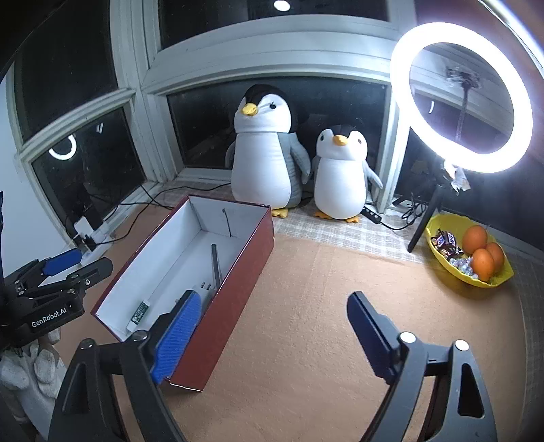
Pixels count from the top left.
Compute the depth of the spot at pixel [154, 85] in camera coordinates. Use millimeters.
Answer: 430 millimeters
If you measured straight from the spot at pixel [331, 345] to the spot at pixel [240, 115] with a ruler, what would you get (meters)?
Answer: 0.462 meters
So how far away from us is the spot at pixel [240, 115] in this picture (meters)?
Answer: 0.388 meters
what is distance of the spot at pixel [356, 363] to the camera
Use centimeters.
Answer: 25.4 centimeters
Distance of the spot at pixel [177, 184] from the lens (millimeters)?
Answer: 669 millimeters
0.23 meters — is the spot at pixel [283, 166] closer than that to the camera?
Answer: no
